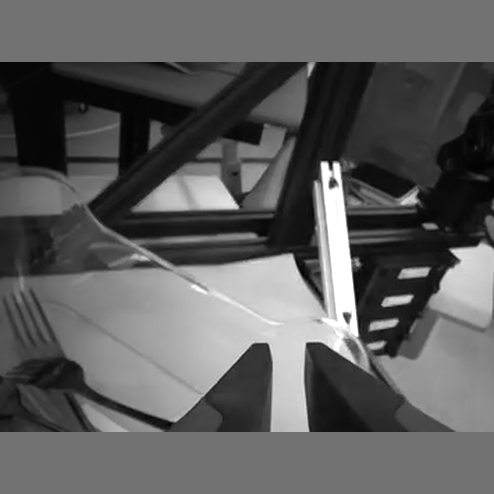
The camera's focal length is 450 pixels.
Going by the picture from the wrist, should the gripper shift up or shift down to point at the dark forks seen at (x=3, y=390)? down
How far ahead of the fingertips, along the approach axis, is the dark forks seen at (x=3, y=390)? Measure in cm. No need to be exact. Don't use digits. fourteen centimetres
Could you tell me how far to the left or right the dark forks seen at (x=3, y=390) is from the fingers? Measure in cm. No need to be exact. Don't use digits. left by sixteen centimetres
